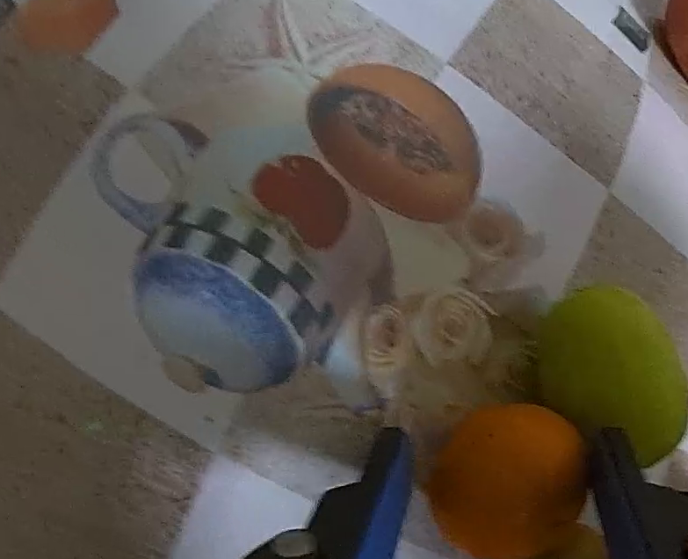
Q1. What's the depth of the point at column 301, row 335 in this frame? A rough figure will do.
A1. around 5 inches

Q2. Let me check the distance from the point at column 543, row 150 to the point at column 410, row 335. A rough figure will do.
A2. around 3 inches

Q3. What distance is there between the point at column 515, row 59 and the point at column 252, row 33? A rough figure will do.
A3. around 3 inches

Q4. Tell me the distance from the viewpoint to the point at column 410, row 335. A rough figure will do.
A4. around 5 inches

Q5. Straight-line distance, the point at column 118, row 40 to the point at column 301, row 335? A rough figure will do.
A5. around 4 inches

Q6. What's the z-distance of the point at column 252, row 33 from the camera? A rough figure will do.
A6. around 5 inches

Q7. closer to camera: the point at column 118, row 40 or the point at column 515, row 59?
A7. the point at column 118, row 40

